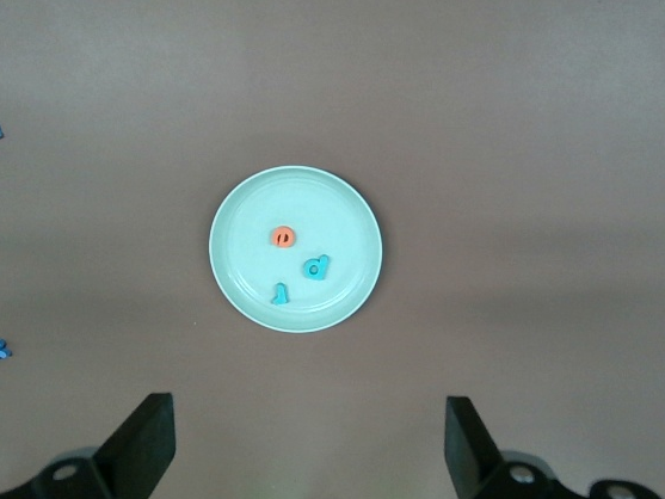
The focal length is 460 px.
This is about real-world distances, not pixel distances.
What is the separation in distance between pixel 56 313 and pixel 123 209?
0.17 meters

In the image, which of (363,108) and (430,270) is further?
(430,270)

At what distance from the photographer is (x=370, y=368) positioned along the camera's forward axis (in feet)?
1.94

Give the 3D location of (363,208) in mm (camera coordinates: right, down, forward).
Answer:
(35, -47, 521)

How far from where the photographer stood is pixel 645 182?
51.4 centimetres

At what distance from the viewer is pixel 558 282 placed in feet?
1.80

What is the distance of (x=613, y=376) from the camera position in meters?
0.57

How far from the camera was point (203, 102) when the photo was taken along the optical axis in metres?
0.52

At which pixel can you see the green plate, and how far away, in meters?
[235, 205], 0.533 meters

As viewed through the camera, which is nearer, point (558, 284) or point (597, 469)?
point (558, 284)

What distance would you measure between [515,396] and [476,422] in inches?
20.48

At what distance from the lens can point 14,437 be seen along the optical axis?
2.136 ft

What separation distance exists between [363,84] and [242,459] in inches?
20.19

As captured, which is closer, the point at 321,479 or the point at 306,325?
the point at 306,325

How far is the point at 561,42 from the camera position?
48.2 centimetres

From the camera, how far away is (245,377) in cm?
60.7

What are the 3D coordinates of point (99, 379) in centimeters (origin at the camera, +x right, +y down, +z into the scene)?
(-30.8, 17.2, 62.0)

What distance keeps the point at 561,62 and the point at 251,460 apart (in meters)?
0.63
